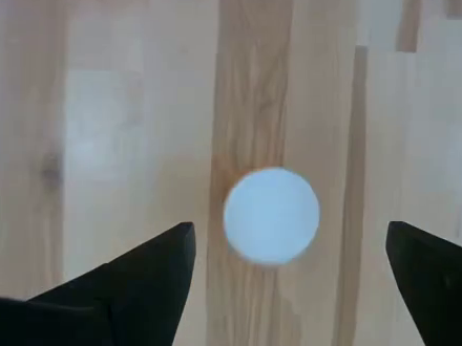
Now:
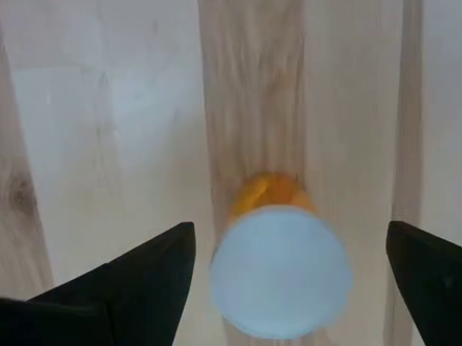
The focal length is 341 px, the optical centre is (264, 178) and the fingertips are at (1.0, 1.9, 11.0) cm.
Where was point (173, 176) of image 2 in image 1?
[182, 166]
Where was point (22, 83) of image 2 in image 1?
[76, 79]
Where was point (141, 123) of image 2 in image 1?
[162, 123]
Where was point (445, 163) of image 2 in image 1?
[381, 178]
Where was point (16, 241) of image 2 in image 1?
[37, 208]
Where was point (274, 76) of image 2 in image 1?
[265, 98]
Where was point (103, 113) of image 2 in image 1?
[134, 113]
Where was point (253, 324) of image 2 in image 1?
[248, 250]
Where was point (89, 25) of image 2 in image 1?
[136, 44]
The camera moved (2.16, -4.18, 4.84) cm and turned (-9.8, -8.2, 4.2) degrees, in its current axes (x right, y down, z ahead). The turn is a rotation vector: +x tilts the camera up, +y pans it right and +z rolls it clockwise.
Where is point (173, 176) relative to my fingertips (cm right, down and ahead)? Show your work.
Same point in image 1: (182, 166)
Lens distortion: small
Corrected for the turn = (182, 166) rotated by (9.8, 8.2, -4.2) degrees = (228, 112)
Parallax in y = 112 - 176 = -64 px
Pixels from centre = 112 - 178 = -66 px
Depth = (focal length * move down - pixels from centre * move ahead) / parallax = (341 * (-4.18) - (-66) * 4.84) / (-64) = (-1425.38 - (-319.44)) / (-64) = -1105.94 / (-64) = 17.3 cm
Right of the camera = (x - centre x) * depth / focal length = (173 - 264) * 17.3 / 341 = -4.6 cm
Down from the camera = (y - centre y) * depth / focal length = (176 - 178) * 17.3 / 341 = -0.1 cm
From the fingertips = (right, down, depth) - fingertips = (-4.6, -0.1, 17.3) - (1.0, 1.9, 11.0) = (-5.6, -2.0, 6.3) cm
Is that point where the fingertips would close? no
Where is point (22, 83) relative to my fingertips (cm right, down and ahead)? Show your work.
Same point in image 1: (76, 79)
Lens distortion: small
Corrected for the turn = (76, 79) rotated by (9.8, 8.2, -4.2) degrees = (118, 34)
Parallax in x = 118 - 22 = 96 px
Pixels from centre = 118 - 264 = -146 px
Depth = (focal length * move right - pixels from centre * move ahead) / parallax = (341 * 2.16 - (-146) * 4.84) / 96 = (736.56 - (-706.64)) / 96 = 1443.2 / 96 = 15.0 cm
Right of the camera ~ -10.8 cm
Down from the camera ~ -4.3 cm
From the fingertips = (right, down, depth) - fingertips = (-10.8, -4.3, 15.0) - (1.0, 1.9, 11.0) = (-11.8, -6.2, 4.0) cm
Is that point where the fingertips would close? no
